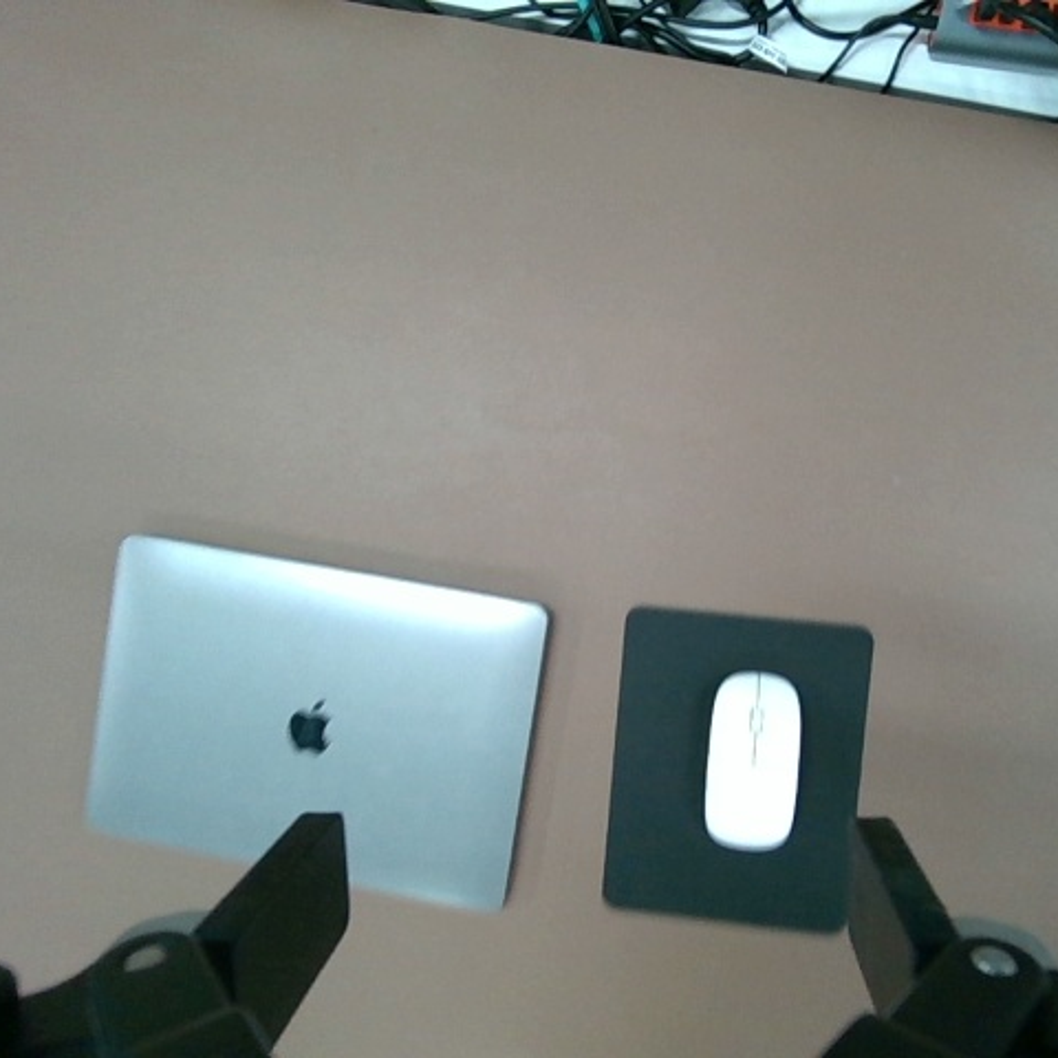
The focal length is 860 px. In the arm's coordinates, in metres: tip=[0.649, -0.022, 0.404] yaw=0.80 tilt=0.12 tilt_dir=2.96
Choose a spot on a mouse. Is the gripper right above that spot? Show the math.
Mouse: pixel (754, 743)
Going straight down, the gripper lands at: (677, 638)
Gap right in the picture ≈ 0.048 m
Gap up in the picture ≈ -0.064 m
Picture right, in the arm's axes = (cos(yaw), sin(yaw)) = (cos(0.80), sin(0.80)) = (0.697, 0.717)
Picture up, in the arm's axes = (-sin(yaw), cos(yaw)) = (-0.717, 0.697)
Move = gap right × picture right + gap up × picture up = 0.048 × (0.697, 0.717) + (-0.064) × (-0.717, 0.697) = (0.079, -0.010) m
New position = tip + move = (0.649, -0.022) + (0.079, -0.010) = (0.728, -0.032) m
Distance to move = √(0.079² + (-0.010)²) = 0.080 m
Lined up (within 0.02 m)? 0.080 ≥ 0.02, so no
